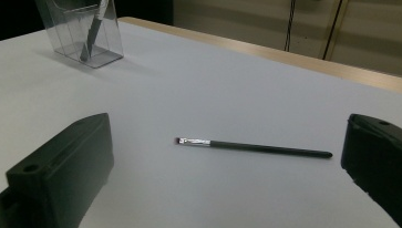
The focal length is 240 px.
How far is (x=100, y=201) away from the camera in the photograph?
193 mm

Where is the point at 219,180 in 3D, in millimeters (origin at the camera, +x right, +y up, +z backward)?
(16, -57, -207)

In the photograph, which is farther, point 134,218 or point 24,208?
point 134,218

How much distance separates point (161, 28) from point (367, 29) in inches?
44.85

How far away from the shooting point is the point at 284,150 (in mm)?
230

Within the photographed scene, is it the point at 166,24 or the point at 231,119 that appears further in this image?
the point at 166,24

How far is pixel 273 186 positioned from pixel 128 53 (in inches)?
12.90

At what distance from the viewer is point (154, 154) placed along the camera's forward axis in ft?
0.760

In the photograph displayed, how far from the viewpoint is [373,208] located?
0.604 feet

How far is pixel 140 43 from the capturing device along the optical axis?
45.1 cm

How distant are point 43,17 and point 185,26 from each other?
4.685 ft

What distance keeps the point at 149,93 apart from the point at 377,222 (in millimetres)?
263

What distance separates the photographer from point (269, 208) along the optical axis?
0.610 feet

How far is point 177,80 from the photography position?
1.126 feet

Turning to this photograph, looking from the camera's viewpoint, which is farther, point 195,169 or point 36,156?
point 195,169

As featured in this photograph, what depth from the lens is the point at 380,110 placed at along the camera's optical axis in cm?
28.1

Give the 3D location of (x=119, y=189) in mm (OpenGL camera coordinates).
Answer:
(-67, -63, -201)
